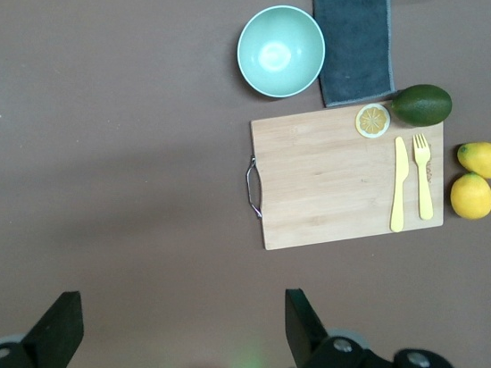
[request] How wide is the blue bowl, so I know how far to open the claw?
[reply] ~5.2 inches
